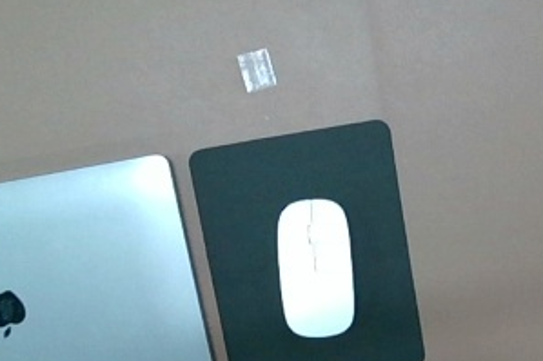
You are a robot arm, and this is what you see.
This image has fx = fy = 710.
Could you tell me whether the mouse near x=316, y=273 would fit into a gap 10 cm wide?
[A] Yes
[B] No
[A]
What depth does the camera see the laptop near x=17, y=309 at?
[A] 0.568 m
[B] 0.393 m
[A]
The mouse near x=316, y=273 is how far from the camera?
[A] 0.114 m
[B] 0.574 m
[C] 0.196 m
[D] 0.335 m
[B]
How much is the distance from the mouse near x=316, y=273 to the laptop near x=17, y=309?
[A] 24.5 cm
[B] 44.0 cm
[A]
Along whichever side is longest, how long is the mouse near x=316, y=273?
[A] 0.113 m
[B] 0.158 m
[A]
